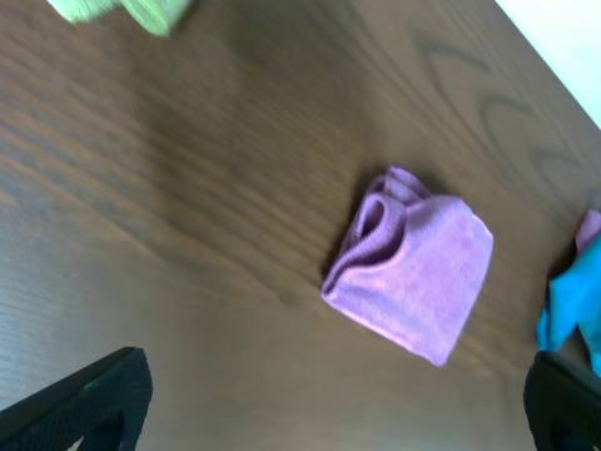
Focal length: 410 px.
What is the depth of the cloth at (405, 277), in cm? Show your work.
True size ≈ 11.8 cm
Edges: (378, 332), (446, 196)
Size in the image = √((446 - 378)² + (332 - 196)²) = 152 px
Depth = focal length · true size / size in the image = 410 · 11.8 / 152 = 31.8 cm
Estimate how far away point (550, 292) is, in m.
0.47
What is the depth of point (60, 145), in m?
0.22
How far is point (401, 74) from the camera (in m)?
0.34
